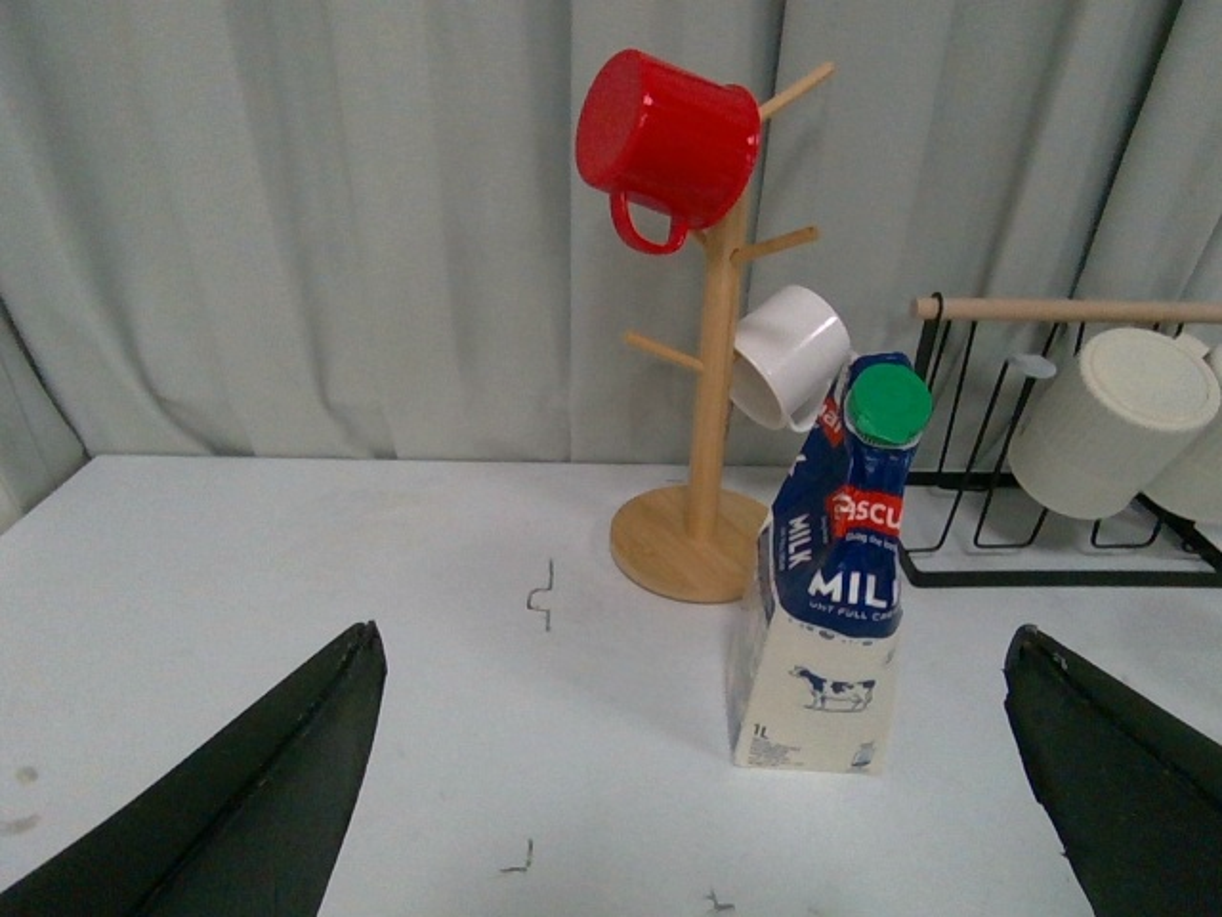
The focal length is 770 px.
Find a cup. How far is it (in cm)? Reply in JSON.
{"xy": [669, 138], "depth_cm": 35.6}
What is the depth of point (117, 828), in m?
0.065
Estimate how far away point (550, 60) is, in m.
0.453
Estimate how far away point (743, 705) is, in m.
0.377
